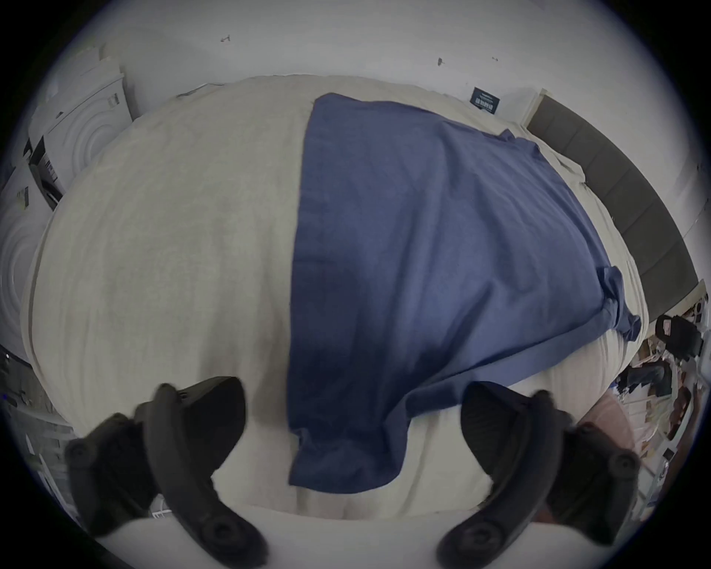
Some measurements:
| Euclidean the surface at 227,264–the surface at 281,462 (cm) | 13 |
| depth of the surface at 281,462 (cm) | 8 |
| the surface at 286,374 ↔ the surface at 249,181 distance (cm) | 17 |
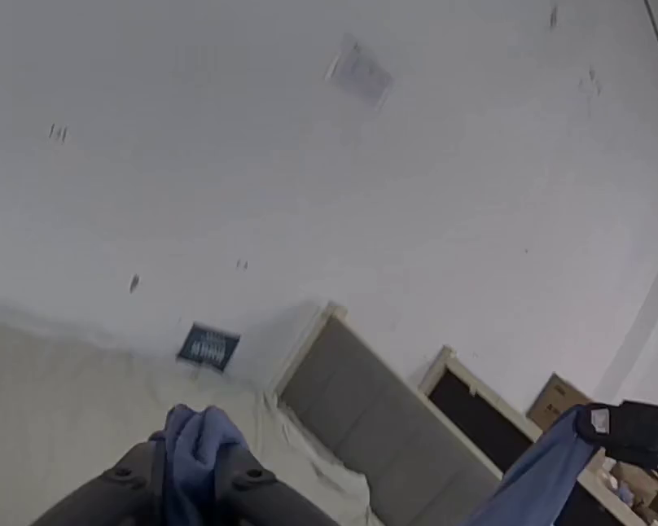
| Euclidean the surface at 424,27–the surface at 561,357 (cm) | 267 |
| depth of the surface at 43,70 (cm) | 80 |
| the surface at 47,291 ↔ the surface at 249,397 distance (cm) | 64 |
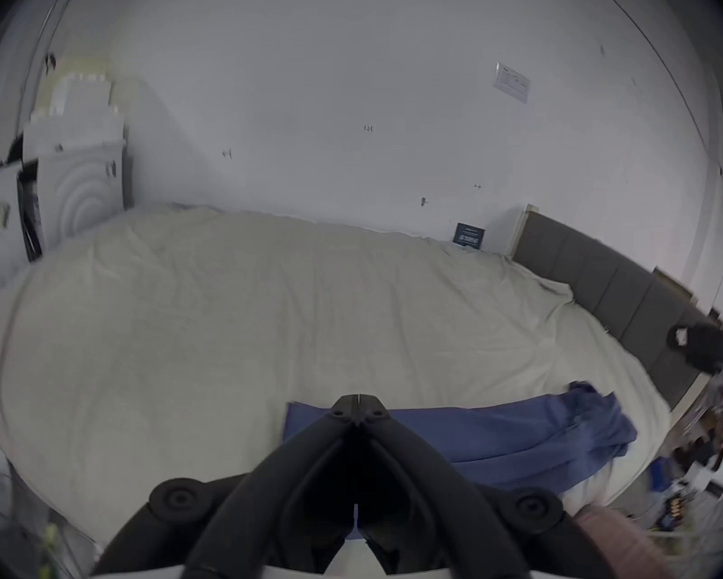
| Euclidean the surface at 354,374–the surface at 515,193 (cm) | 137 |
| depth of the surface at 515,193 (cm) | 120 |
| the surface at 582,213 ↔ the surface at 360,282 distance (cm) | 173 |
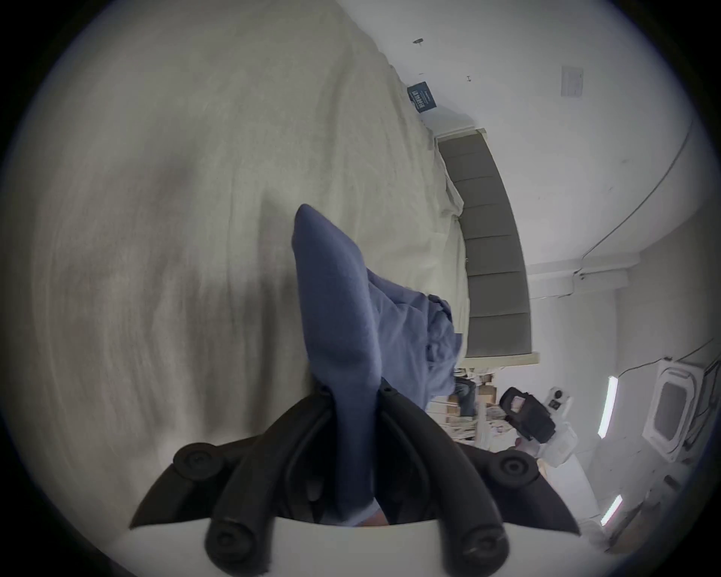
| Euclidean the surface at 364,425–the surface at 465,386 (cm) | 211 |
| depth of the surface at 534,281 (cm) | 427 |
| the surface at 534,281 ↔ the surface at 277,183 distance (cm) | 612 |
